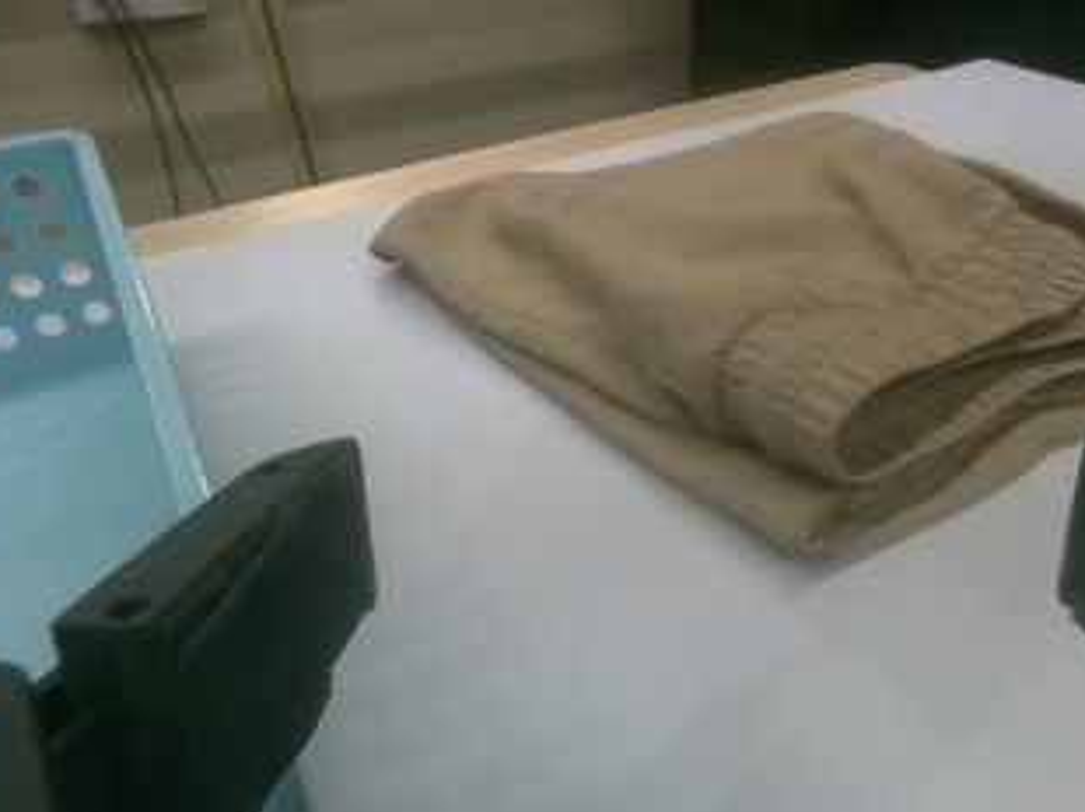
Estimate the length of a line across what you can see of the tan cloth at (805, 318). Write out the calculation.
True size ≈ 26.0 cm
Edges: (497, 179), (1068, 437)
Size in the image = √((1068 − 497)² + (437 − 179)²) = 627 px
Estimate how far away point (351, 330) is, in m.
0.312
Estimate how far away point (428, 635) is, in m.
0.198
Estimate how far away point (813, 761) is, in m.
0.172
